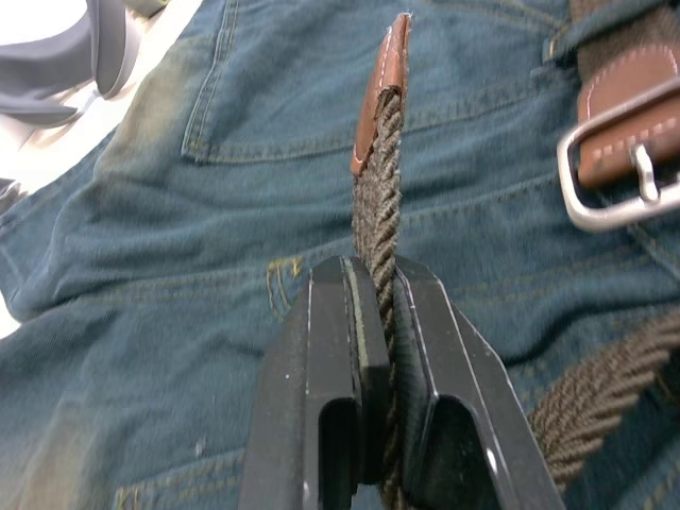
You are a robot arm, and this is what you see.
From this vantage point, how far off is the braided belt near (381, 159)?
Looks like 3.3 inches.
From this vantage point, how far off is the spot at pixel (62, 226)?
Looks like 9.4 inches.
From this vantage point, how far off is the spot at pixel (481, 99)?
Looks like 7.3 inches.
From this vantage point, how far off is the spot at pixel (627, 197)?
Looks like 4.8 inches.
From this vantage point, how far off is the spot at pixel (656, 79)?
Looks like 4.8 inches.
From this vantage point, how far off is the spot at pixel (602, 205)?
Looks like 4.9 inches.
